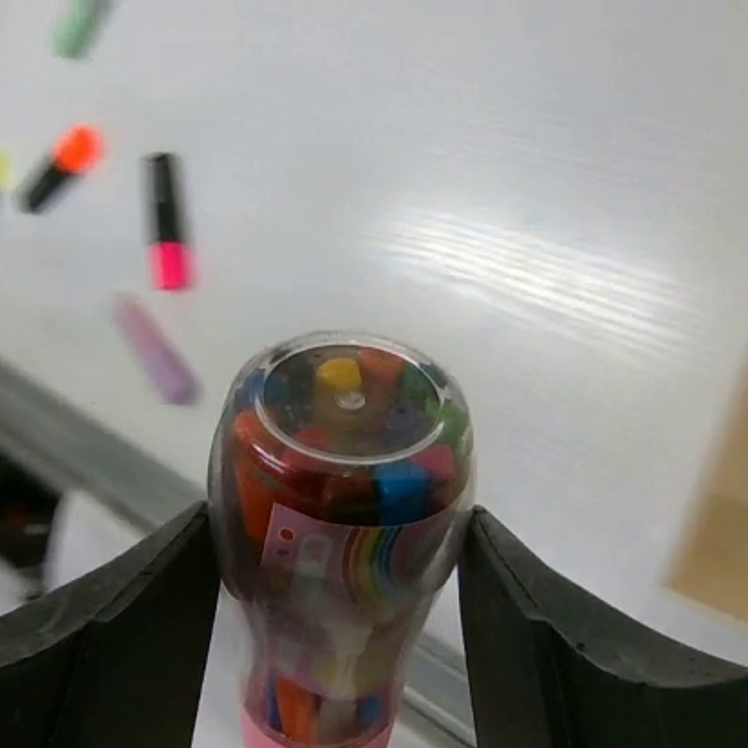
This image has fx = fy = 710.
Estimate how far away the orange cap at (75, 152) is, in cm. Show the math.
Real size ≈ 4.3 cm
Endpoints: (61, 167), (97, 131)
Size in the image = √((97 - 61)² + (167 - 131)²) = 51 px
Distance from the camera = focal length × real size / size in the image = 710 × 4.3 / 51 = 59.9 cm
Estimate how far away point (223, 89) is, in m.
0.518
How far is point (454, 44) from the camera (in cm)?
41.6
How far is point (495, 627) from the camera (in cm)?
10.5
